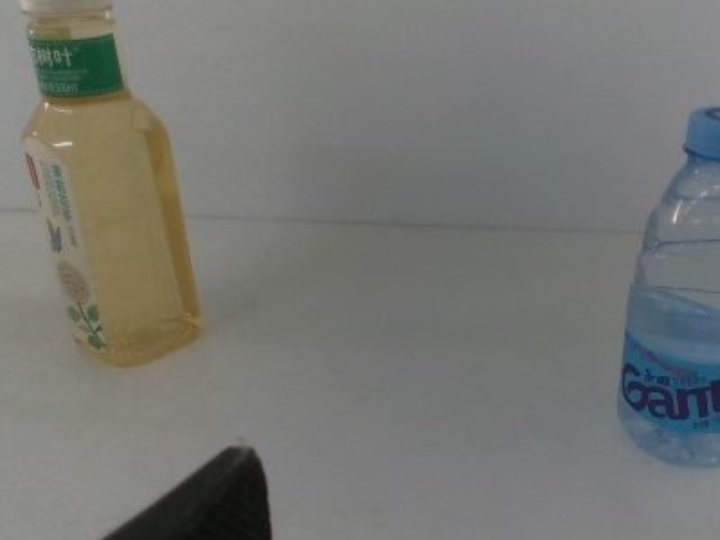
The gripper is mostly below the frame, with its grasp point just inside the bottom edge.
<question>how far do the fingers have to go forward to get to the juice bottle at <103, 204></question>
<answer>29.6 centimeters</answer>
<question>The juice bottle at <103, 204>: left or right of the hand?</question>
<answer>left</answer>
